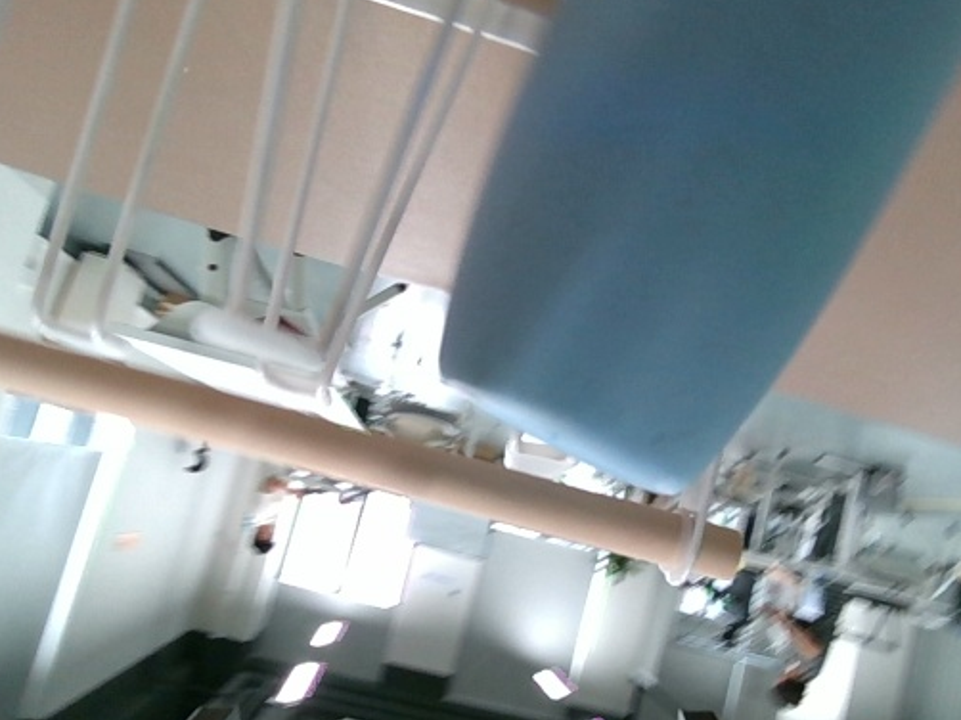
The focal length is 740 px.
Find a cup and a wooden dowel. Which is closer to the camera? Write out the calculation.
Cup: pixel (715, 203), depth ~ 12.5 cm
Wooden dowel: pixel (274, 426), depth ~ 17.3 cm
Compare the depths: 12.5 < 17.3
Answer: cup
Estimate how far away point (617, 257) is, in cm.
13.1
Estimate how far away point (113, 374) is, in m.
0.17
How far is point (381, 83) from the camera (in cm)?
31.8
